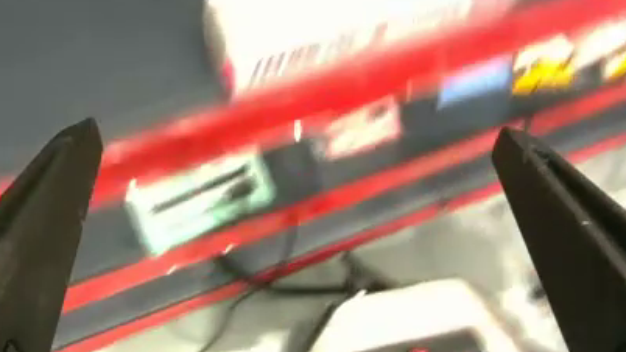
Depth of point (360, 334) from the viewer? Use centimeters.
94.9
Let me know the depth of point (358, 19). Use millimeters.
275
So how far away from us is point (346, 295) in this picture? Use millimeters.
1167
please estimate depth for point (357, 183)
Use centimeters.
74.1
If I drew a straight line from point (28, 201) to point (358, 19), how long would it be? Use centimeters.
21.8
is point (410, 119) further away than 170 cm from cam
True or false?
False
